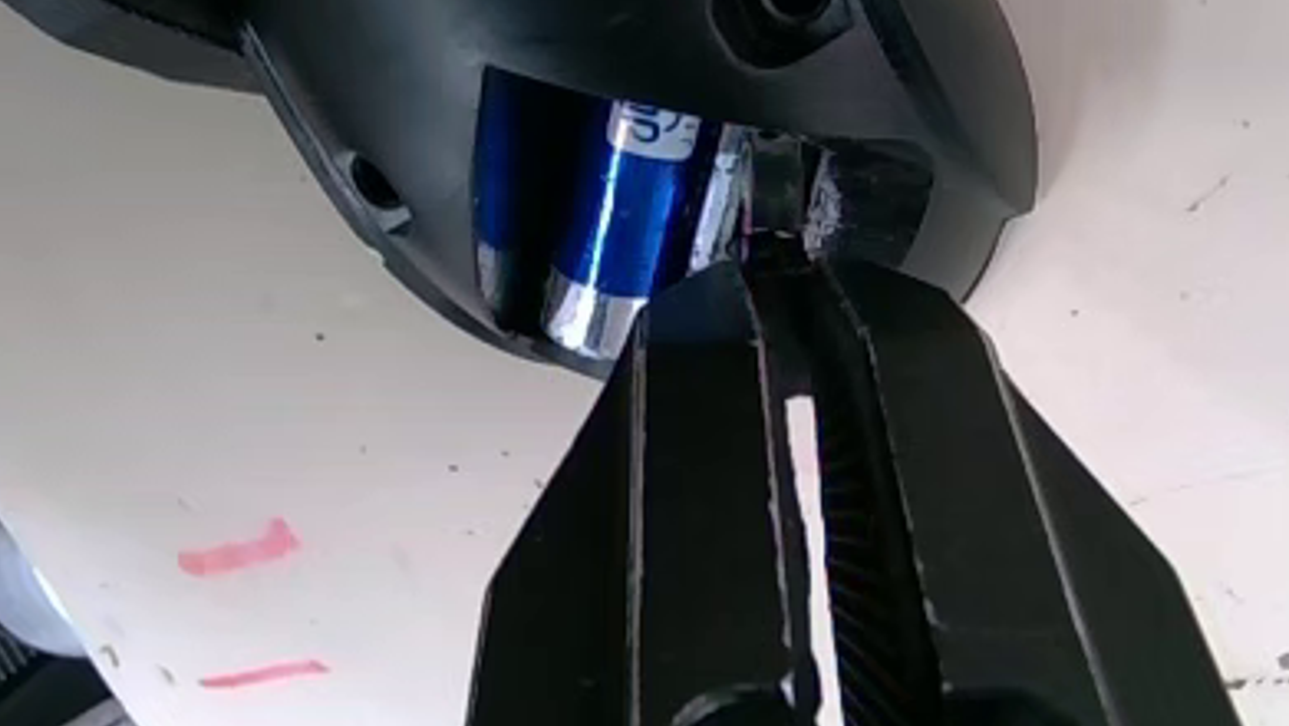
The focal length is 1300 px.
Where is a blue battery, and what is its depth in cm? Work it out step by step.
Location: (628, 226)
Edge pixels: (568, 216), (686, 248)
Size in pixels = sqrt((686 - 568)^2 + (248 - 216)^2) = 122 px
Actual size ≈ 1.1 cm
Distance from the camera = focal length * actual size / size in pixels = 1300 * 1.1 / 122 = 11.7 cm
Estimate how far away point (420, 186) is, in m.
0.107
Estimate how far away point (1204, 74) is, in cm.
11.2
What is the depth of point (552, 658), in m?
0.063
